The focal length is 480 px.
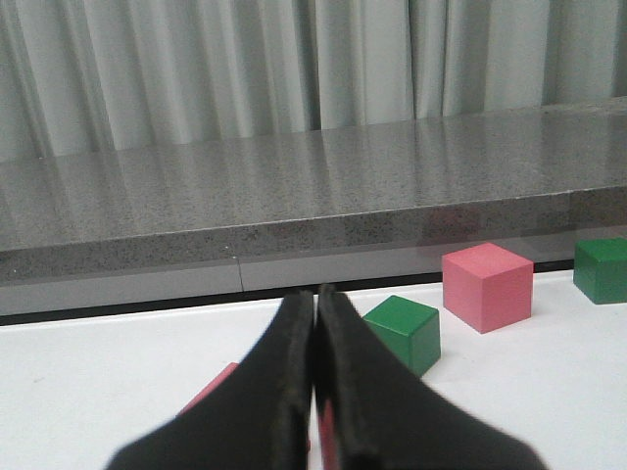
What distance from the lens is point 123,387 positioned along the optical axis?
1.484ft

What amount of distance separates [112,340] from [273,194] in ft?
0.868

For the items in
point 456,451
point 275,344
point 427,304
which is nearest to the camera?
point 456,451

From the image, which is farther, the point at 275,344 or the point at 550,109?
the point at 550,109

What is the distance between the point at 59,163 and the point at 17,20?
1.099 feet

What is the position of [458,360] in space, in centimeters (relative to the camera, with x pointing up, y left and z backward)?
(-13.2, -12.9, -43.3)

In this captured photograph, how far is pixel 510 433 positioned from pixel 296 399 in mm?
334

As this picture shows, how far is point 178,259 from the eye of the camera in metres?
0.559

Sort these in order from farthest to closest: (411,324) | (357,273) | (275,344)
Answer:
(357,273), (411,324), (275,344)

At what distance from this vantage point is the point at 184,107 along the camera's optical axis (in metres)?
1.137

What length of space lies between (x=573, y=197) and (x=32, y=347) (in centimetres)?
61.8

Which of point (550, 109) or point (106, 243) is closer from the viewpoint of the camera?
point (106, 243)

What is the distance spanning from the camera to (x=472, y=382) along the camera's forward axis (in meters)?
0.405

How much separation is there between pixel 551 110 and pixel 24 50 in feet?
3.926

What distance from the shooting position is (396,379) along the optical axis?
3.06 inches

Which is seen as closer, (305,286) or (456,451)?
(456,451)

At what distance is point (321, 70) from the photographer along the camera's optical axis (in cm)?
112.1

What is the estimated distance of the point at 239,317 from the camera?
21.57 inches

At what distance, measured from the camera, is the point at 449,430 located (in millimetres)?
63

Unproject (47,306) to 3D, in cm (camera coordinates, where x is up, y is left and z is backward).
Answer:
(-11.3, 32.0, -58.2)

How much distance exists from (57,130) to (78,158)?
78 millimetres

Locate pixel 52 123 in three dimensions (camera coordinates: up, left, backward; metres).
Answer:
(0.209, 0.610, -1.130)

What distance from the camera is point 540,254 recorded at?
555 mm
